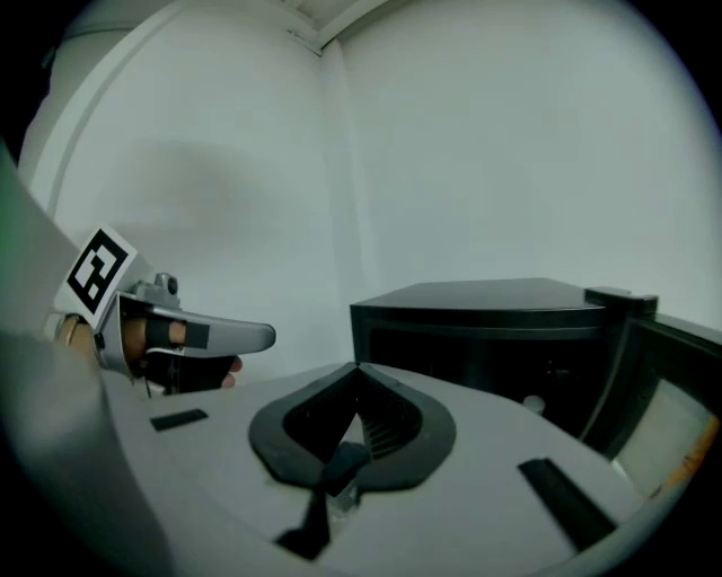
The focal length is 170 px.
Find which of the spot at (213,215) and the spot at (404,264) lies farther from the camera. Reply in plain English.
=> I think the spot at (404,264).
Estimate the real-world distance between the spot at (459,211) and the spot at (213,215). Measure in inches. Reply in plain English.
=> Somewhere around 27.1 inches.
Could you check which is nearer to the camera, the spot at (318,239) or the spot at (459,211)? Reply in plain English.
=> I'd say the spot at (459,211).
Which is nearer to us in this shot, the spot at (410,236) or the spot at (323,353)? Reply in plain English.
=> Going with the spot at (410,236).
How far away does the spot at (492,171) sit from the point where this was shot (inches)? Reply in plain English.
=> About 13.9 inches.
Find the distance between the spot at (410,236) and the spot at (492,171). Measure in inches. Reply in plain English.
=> The distance is about 12.4 inches.
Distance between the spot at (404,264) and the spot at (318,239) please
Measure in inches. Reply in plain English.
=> Estimated: 13.3 inches.
